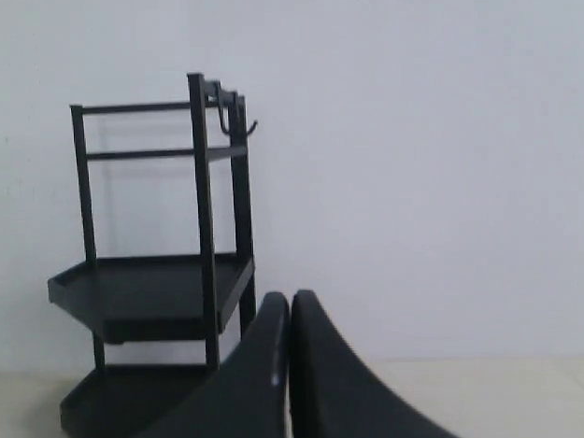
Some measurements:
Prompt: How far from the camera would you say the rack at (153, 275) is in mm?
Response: About 567 millimetres

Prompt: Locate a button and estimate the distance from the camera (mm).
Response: No button in view

